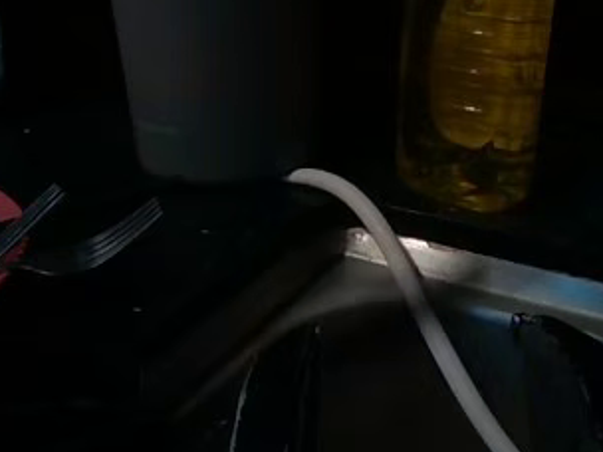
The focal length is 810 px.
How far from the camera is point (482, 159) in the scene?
42.4cm

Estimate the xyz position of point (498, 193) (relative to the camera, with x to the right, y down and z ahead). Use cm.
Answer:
(10.7, -1.8, 42.4)

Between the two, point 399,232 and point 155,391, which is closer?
point 155,391

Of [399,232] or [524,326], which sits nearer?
[524,326]

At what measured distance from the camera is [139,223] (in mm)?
336

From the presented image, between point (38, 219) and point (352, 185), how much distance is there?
166 millimetres

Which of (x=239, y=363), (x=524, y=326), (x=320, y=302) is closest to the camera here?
(x=524, y=326)

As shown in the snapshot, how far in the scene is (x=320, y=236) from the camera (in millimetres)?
433

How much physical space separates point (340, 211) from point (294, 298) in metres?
0.060

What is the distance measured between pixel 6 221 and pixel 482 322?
23.0cm

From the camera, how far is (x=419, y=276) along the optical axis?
414 mm

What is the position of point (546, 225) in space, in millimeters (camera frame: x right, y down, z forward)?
(130, -1, 412)

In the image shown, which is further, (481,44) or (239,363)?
(481,44)

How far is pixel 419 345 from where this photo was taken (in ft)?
1.309

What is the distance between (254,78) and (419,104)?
0.306ft

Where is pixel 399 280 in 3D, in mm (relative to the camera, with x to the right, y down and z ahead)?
(51, 27, 403)

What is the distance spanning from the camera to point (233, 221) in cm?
41.1

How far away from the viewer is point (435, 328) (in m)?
0.389

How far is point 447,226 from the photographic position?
1.393 ft

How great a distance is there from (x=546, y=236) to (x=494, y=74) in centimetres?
8.9

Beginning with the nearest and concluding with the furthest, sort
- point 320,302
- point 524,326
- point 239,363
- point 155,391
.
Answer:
point 524,326 → point 155,391 → point 239,363 → point 320,302

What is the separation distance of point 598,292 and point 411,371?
0.331 feet

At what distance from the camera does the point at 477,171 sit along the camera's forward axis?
0.427 metres
